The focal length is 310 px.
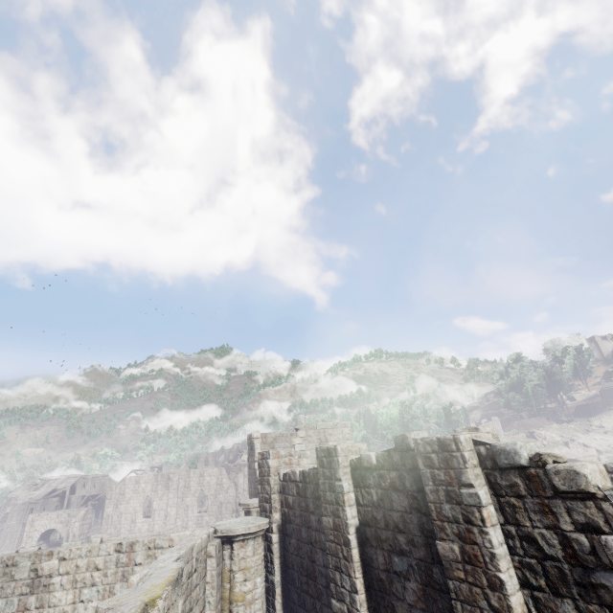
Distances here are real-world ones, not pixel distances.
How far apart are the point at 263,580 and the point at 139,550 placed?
4841mm

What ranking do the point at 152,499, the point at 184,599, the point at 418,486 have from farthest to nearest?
the point at 152,499
the point at 184,599
the point at 418,486

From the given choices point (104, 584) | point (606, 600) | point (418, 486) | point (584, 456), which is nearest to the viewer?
point (606, 600)

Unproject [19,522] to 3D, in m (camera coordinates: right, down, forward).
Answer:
(-47.41, 35.70, 50.66)

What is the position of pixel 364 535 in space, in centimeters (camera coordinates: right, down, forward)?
(166, 657, 878)

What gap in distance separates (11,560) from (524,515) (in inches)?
647

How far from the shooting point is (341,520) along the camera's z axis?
909cm

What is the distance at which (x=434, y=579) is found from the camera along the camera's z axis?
693 cm

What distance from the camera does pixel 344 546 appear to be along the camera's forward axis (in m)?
8.84

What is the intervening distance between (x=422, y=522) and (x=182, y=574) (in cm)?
617

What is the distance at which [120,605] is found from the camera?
6531 millimetres

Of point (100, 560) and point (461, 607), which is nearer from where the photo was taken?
point (461, 607)

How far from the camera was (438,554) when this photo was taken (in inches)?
274

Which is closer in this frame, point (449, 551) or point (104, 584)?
point (449, 551)

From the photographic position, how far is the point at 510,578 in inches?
220

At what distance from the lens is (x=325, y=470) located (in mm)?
10078

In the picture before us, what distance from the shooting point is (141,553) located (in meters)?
11.1

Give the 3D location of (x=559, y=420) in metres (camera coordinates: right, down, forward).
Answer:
(58.79, 26.34, 71.12)

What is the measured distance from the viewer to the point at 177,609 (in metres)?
7.32

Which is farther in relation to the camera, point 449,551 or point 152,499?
point 152,499

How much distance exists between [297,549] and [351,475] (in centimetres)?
445

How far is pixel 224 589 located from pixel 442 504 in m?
9.60

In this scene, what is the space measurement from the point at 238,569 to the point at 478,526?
960cm
